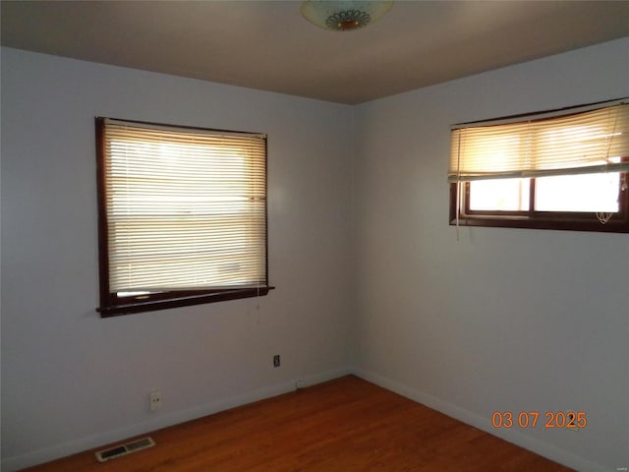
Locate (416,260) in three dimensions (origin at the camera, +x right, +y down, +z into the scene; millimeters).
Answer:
(830, 196, 3604)

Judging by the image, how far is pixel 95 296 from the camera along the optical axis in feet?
9.46

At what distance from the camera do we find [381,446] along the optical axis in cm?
294

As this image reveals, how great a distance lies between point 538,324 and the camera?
111 inches

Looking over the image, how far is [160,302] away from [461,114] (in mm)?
2548

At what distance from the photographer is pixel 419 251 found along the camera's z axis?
358cm

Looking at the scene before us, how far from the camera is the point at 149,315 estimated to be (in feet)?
10.2

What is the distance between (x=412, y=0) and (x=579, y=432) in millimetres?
2593

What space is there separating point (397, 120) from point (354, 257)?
1.31 m

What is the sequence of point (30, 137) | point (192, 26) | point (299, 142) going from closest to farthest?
1. point (192, 26)
2. point (30, 137)
3. point (299, 142)

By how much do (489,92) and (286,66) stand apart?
4.61 ft

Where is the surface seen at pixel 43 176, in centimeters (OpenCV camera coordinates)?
(-164, -36, 268)

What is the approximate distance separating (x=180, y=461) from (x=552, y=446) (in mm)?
2331

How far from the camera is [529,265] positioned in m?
2.87

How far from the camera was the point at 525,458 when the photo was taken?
279cm

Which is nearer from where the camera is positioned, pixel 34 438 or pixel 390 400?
pixel 34 438

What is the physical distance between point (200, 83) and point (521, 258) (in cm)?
255

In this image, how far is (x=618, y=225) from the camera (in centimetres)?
247

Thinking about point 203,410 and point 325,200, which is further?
point 325,200

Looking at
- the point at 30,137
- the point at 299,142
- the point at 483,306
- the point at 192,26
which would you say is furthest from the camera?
the point at 299,142

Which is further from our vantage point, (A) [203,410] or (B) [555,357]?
(A) [203,410]

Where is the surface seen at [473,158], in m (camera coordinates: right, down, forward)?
(1.13, -0.55, 3.14)

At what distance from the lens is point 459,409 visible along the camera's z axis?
10.9ft
